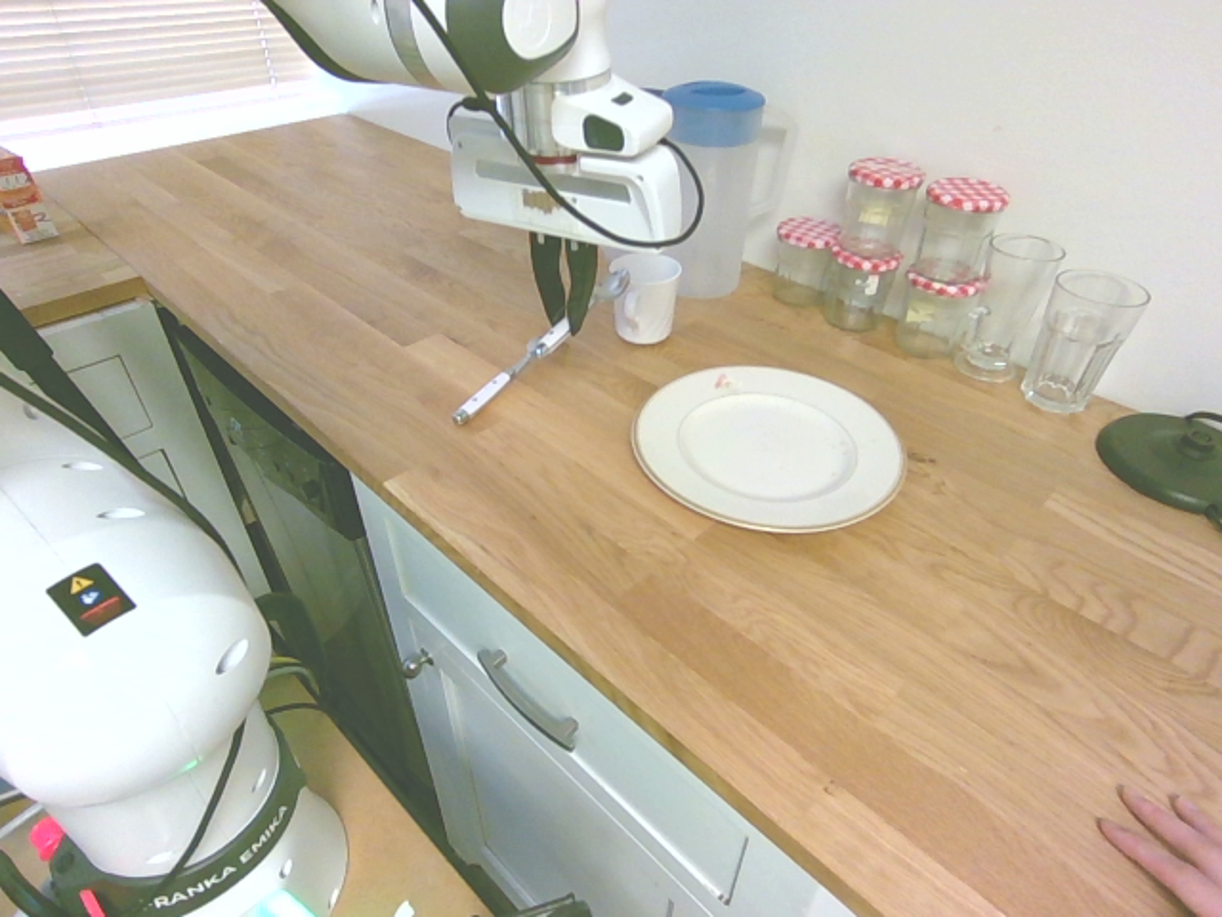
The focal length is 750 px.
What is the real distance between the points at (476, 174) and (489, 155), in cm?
2.3
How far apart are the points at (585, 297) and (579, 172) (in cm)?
11.6
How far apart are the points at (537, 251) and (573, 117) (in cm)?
13.6
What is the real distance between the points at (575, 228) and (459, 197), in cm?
11.3
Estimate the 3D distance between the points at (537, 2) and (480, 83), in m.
0.06
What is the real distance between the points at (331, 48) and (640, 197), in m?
0.22
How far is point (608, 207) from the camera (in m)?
0.57
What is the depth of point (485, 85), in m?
0.45
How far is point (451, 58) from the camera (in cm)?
43.2
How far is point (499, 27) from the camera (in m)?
0.42
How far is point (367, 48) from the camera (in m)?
0.46
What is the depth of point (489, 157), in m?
0.60
